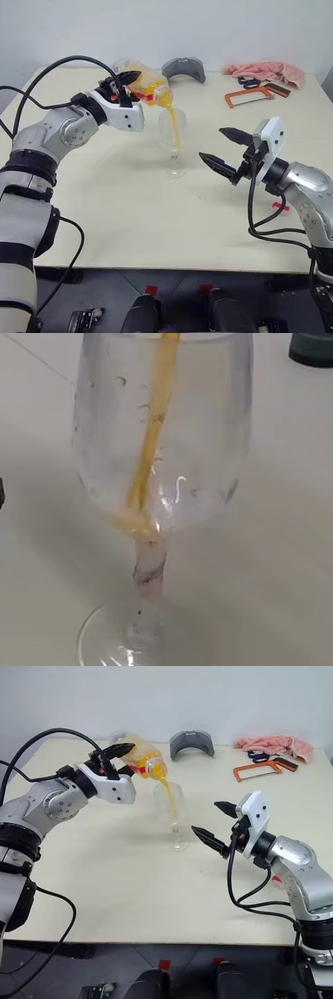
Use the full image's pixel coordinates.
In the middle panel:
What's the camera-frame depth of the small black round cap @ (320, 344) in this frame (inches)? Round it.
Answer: It's 25 in away.
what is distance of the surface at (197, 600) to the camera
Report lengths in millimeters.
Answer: 318 mm.
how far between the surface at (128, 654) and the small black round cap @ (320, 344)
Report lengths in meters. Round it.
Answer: ~0.50 m
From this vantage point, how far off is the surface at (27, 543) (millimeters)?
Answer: 337 mm, roughly.
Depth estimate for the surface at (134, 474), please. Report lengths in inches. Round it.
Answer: The surface at (134, 474) sits about 7 in away.
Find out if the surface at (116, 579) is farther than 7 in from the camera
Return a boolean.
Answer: True
